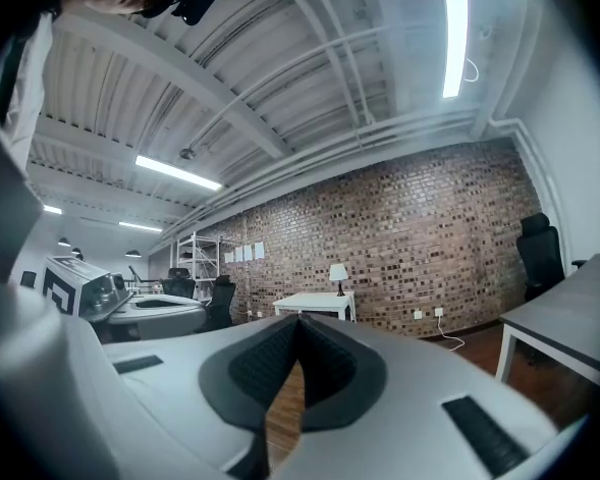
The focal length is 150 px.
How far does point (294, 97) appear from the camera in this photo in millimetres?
1294

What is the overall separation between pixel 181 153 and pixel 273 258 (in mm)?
1860

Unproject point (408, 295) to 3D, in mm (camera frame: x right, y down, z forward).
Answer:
(1224, 631, 1477)

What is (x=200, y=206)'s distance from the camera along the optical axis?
9.241ft

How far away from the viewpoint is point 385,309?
5.179ft

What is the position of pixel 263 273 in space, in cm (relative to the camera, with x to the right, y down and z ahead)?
(-60.2, 55.7, 246.5)

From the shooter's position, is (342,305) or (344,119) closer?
(342,305)

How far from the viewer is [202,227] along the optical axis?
11.676 ft

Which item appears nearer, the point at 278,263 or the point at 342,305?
the point at 342,305

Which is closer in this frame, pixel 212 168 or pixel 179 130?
pixel 179 130

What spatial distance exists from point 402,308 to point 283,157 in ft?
7.873

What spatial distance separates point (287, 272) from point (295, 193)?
48.41 inches

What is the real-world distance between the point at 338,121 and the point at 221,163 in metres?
1.890

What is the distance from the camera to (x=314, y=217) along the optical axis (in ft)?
7.031

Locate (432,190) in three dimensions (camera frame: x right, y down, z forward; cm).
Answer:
(157.9, -57.6, 143.7)

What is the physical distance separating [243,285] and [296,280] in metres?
1.113

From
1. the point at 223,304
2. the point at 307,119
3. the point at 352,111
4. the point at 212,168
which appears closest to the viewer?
the point at 352,111

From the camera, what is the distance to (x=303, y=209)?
2.242 m

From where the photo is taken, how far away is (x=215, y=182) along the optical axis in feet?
5.989

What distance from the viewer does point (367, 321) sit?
165.5 cm

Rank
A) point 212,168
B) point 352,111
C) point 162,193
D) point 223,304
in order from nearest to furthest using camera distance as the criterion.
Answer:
point 352,111, point 223,304, point 212,168, point 162,193

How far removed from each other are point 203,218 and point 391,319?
437.0cm

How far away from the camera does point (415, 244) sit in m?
1.508
